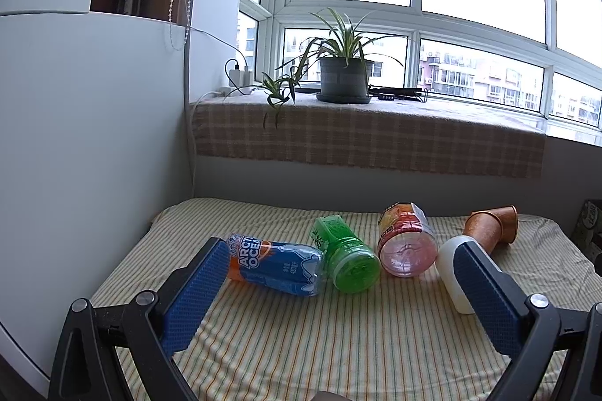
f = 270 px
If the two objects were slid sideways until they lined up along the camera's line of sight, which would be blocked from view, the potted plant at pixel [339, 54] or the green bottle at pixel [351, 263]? The potted plant.
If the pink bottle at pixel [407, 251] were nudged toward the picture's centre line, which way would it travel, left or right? Left.
